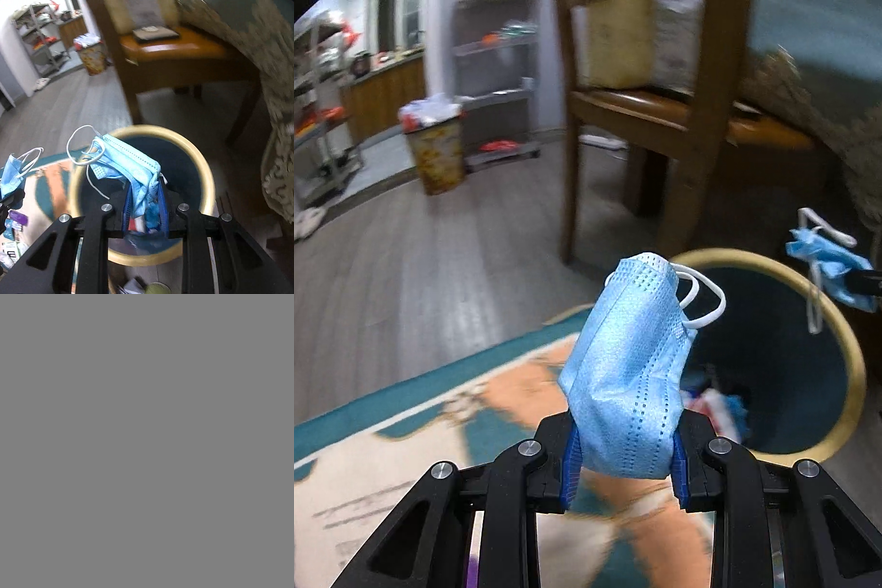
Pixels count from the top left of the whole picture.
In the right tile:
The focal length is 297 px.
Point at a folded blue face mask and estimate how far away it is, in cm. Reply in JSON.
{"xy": [631, 357], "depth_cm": 10.7}
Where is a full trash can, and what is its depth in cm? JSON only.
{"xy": [434, 145], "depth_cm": 75.0}
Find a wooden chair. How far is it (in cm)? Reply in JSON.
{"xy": [674, 125], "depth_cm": 26.9}
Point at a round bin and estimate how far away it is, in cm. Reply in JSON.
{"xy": [852, 352], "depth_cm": 26.0}
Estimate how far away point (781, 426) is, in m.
0.351
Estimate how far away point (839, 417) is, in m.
0.227
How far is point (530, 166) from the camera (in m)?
1.060
